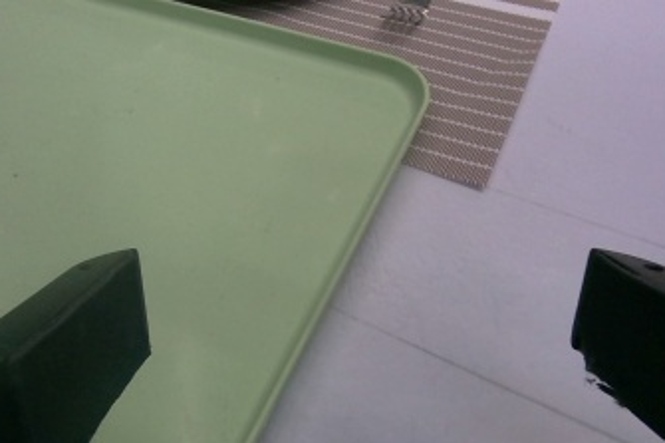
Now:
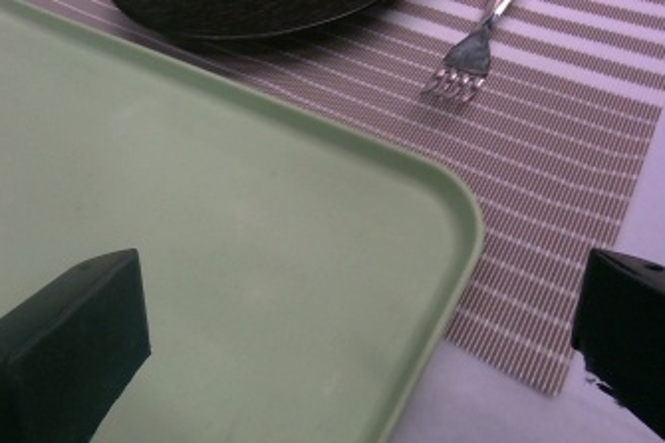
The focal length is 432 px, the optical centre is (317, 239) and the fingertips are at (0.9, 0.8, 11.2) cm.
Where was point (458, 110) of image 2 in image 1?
[409, 32]
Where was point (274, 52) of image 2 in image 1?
[267, 3]
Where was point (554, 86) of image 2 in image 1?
[477, 13]
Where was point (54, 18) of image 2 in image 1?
out of view
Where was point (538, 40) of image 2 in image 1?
out of view
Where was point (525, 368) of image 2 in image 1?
[462, 174]
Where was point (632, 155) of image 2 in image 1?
[531, 51]
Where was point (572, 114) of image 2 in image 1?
[490, 29]
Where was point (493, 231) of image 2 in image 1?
[437, 102]
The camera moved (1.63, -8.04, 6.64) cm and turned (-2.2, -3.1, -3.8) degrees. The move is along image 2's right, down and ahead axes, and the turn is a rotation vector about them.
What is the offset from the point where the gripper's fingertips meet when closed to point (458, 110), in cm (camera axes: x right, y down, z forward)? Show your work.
Match in image 1: (409, 32)
Lens distortion: small
Corrected for the turn = (409, 32) rotated by (2.2, 3.1, 3.8) degrees = (450, 16)
Disparity in y = 16 - 110 = -94 px
Pixels from centre = 16 - 239 = -223 px
Depth = (focal length * move down - pixels from centre * move ahead) / disparity = (432 * (-8.04) - (-223) * 6.64) / (-94) = (-3473.28 - (-1480.72)) / (-94) = -1992.56 / (-94) = 21.2 cm
Right of the camera = (x - centre x) * depth / focal length = (458 - 317) * 21.2 / 432 = 6.9 cm
Down from the camera = (y - centre y) * depth / focal length = (110 - 239) * 21.2 / 432 = -6.3 cm
From the fingertips = (right, down, depth) - fingertips = (6.9, -6.3, 21.2) - (0.9, 0.8, 11.2) = (6.0, -7.1, 10.0) cm
Would the fingertips close on that exact spot? no
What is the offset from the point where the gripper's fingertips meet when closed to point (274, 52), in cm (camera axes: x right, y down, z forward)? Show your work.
Match in image 1: (267, 3)
Lens distortion: small
Corrected for the turn = (267, 3) rotated by (2.2, 3.1, 3.8) degrees = (306, -20)
Disparity in y = -20 - 52 = -72 px
Pixels from centre = -20 - 239 = -259 px
Depth = (focal length * move down - pixels from centre * move ahead) / disparity = (432 * (-8.04) - (-259) * 6.64) / (-72) = (-3473.28 - (-1719.76)) / (-72) = -1753.52 / (-72) = 24.4 cm
Right of the camera = (x - centre x) * depth / focal length = (274 - 317) * 24.4 / 432 = -2.4 cm
Down from the camera = (y - centre y) * depth / focal length = (52 - 239) * 24.4 / 432 = -10.6 cm
From the fingertips = (right, down, depth) - fingertips = (-2.4, -10.6, 24.4) - (0.9, 0.8, 11.2) = (-3.3, -11.4, 13.2) cm
Would the fingertips close on that exact spot? no
